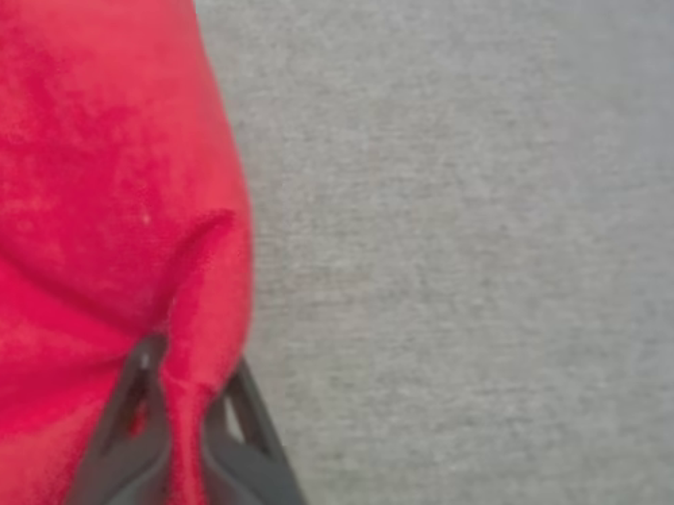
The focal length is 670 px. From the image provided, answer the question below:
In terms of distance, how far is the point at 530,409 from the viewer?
0.135 m

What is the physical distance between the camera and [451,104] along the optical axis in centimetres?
17.7

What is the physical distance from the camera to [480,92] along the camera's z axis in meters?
0.182

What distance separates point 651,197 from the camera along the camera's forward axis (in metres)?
0.177

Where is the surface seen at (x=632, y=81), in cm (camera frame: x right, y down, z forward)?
(7.6, -4.5, 19.8)

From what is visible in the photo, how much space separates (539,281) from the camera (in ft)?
0.511

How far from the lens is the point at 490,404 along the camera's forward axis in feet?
0.436

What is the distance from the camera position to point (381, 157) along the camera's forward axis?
6.43 inches

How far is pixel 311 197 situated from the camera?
0.153 metres

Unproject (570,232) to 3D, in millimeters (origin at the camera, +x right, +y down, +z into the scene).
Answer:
(52, -4, 165)

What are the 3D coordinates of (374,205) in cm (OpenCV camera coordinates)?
(0.8, -1.1, 15.5)

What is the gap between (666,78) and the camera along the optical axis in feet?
0.664

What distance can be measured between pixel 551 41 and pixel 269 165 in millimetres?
92

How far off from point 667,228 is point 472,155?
4.9 centimetres

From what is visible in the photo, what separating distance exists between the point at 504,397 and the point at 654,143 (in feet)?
0.292
